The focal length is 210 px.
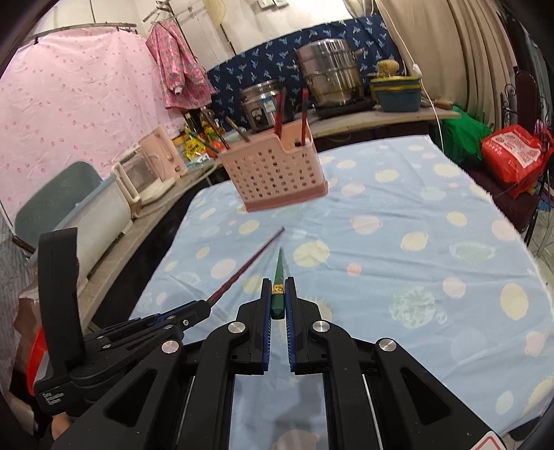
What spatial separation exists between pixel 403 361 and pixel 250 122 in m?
1.176

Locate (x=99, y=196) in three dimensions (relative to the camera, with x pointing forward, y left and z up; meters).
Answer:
(0.454, 0.518, 0.105)

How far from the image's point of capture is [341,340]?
6.8 centimetres

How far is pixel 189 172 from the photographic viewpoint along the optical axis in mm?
827

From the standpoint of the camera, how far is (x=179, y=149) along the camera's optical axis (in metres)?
1.006

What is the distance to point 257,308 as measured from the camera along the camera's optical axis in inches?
3.67

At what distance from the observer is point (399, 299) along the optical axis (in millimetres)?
198

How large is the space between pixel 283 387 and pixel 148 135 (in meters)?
0.925

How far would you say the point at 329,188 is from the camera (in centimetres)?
42.7

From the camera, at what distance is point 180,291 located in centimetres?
34.6

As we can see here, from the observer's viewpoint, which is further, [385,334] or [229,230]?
[229,230]

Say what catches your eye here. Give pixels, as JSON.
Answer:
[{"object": "green chopstick", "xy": [279, 277]}]

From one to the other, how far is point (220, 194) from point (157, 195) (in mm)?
259

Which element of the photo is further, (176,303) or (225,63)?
(225,63)

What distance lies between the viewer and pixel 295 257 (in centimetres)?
31.1

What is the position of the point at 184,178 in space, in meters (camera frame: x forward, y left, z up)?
(0.781, 0.376, 0.219)

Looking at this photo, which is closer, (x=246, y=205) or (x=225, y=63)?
(x=246, y=205)

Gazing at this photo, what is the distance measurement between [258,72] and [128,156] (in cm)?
92.1
